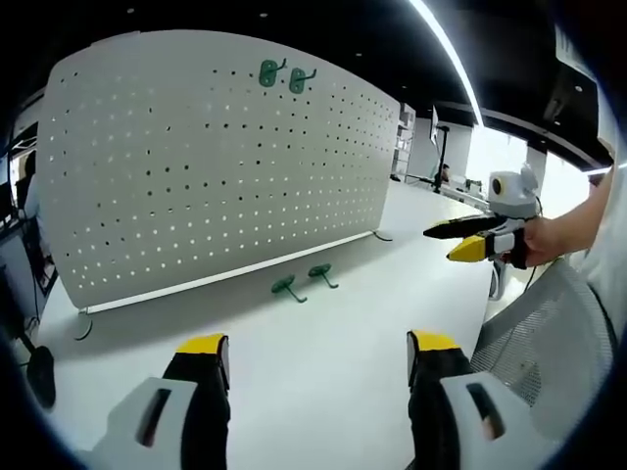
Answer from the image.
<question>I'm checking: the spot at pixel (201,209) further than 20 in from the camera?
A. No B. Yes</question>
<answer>A.</answer>
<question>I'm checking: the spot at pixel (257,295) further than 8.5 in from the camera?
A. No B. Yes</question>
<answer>B.</answer>
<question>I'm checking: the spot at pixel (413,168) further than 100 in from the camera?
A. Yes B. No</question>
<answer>A.</answer>
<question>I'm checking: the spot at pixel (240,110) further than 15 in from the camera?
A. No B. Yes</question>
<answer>A.</answer>
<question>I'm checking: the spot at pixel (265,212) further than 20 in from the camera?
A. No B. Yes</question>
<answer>A.</answer>
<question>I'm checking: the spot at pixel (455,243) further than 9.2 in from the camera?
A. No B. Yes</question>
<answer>B.</answer>
